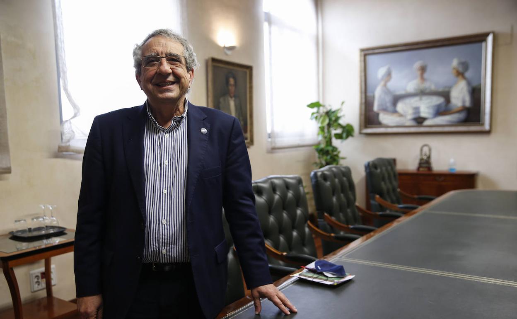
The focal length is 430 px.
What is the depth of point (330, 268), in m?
1.674
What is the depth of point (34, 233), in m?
2.676
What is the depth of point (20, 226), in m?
2.814
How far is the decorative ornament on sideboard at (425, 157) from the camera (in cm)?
577.0
